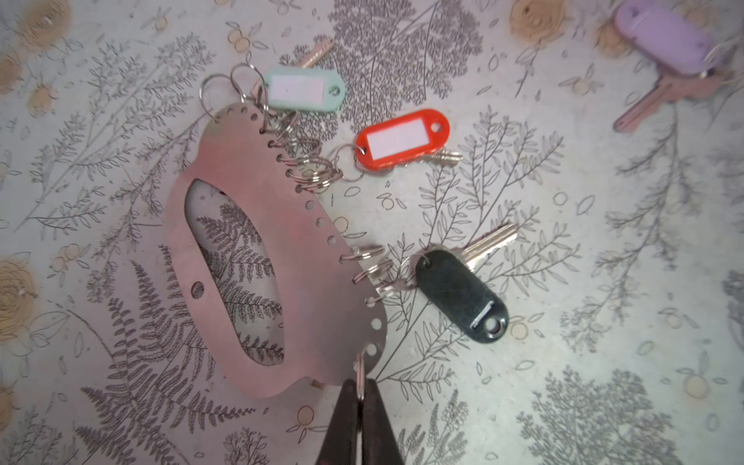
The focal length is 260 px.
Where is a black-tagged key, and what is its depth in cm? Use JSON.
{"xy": [453, 288], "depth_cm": 12.0}
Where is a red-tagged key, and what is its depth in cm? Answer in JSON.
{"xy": [401, 139], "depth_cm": 13.4}
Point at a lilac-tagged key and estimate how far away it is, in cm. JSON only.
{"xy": [657, 30], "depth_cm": 12.9}
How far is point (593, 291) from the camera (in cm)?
11.9
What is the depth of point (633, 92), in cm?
12.8
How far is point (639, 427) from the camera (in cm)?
11.1
